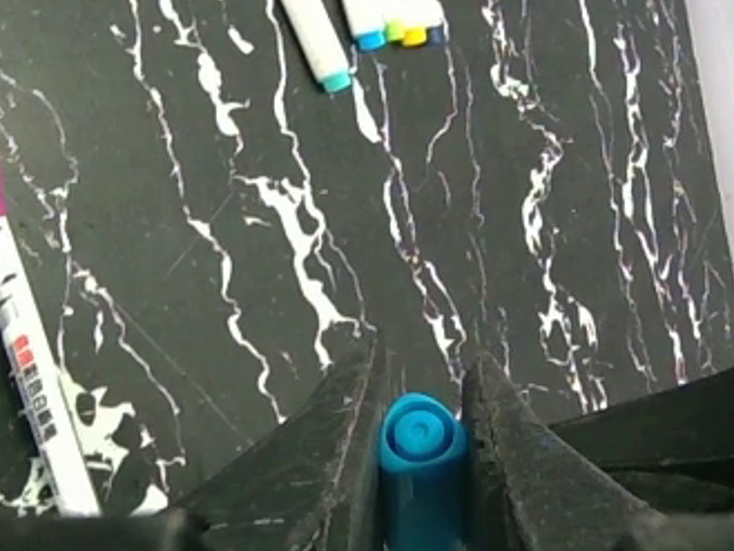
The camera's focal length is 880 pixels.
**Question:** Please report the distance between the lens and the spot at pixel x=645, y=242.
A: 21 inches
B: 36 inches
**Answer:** A

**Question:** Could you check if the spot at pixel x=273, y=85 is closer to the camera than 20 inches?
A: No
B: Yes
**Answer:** B

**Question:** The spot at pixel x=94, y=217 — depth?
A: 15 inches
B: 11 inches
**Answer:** B

